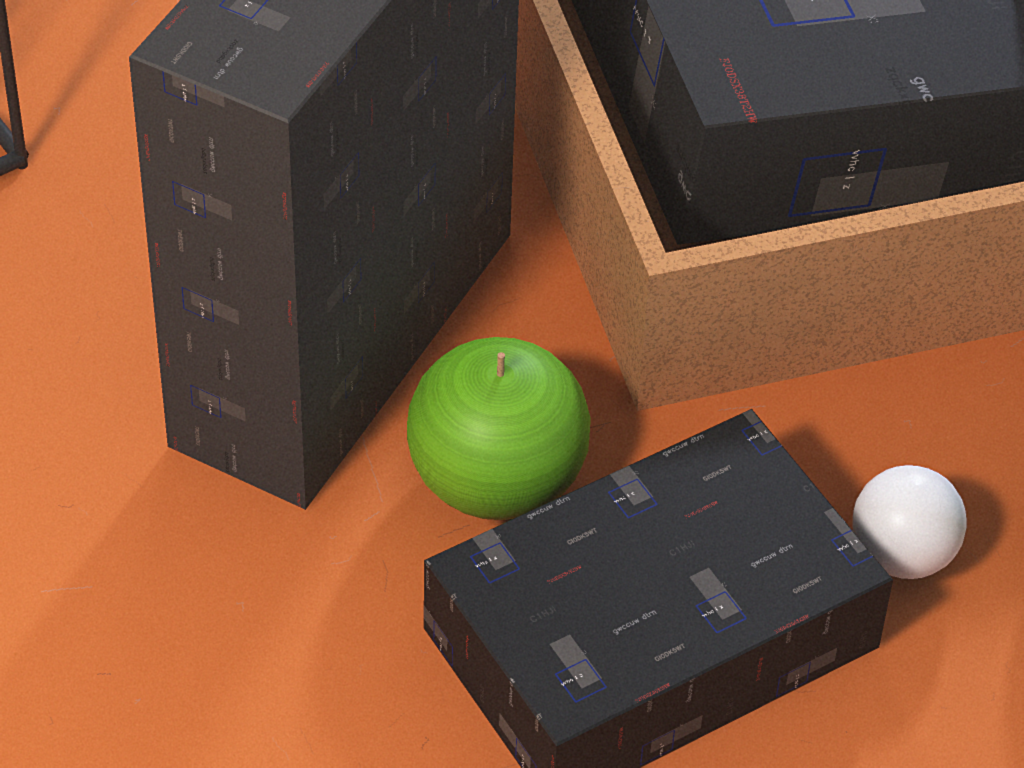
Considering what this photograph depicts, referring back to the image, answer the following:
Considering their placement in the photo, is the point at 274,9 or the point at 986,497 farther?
the point at 986,497

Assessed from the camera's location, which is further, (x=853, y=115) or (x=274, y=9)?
(x=853, y=115)

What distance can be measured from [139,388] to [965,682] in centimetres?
32.0

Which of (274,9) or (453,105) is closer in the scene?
(274,9)

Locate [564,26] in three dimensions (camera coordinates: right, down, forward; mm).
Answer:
(20, -135, 1143)

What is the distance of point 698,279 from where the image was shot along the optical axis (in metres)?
1.073

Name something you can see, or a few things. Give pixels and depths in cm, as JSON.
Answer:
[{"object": "box", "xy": [314, 212], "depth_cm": 98.4}]

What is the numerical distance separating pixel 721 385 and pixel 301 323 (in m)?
0.187

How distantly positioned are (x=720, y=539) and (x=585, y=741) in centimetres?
9.1

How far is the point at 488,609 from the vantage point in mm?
1011

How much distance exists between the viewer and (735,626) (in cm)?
101.0

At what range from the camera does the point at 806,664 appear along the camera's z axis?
1.034 metres

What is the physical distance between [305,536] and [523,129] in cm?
21.9

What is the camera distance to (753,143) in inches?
43.99

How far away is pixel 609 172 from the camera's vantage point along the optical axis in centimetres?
109.5

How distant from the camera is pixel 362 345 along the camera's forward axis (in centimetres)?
107.4

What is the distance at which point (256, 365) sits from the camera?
3.407 feet

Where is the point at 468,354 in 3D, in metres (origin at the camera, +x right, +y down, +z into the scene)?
(-0.015, -0.010, 1.062)
